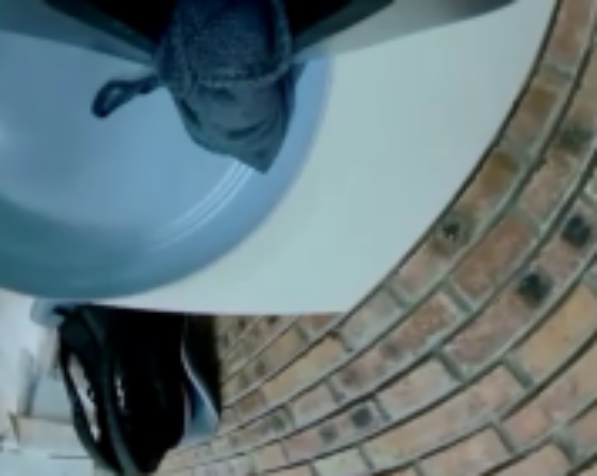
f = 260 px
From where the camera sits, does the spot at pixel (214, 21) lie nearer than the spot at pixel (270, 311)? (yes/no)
Yes
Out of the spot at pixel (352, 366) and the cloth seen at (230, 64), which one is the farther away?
The spot at pixel (352, 366)
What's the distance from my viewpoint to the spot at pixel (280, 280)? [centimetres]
27.5 cm
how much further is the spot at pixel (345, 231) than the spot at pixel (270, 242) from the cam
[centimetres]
4.4 cm
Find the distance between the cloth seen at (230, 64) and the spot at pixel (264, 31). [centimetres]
1.5 cm
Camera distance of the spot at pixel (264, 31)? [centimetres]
6.4 cm
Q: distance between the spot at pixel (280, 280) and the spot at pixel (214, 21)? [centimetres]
24.3 cm
